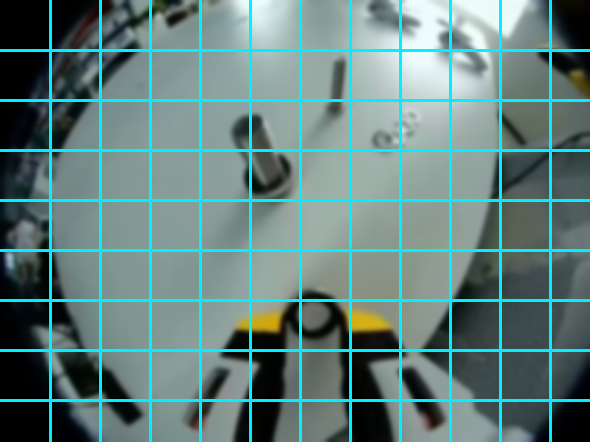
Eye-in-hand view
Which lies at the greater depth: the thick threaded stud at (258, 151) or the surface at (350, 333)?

the thick threaded stud at (258, 151)

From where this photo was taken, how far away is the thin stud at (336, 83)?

13.2 centimetres

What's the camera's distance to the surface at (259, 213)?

15.2 centimetres

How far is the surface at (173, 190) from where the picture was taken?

16.7 centimetres

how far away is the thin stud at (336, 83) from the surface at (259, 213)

12.4 centimetres

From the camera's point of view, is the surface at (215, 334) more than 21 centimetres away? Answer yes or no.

no

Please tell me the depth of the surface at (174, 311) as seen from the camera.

14.0 centimetres

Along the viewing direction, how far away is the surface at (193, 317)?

13.8 centimetres

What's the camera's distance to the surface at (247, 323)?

8.9 centimetres

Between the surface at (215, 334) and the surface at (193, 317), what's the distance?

2.5 centimetres

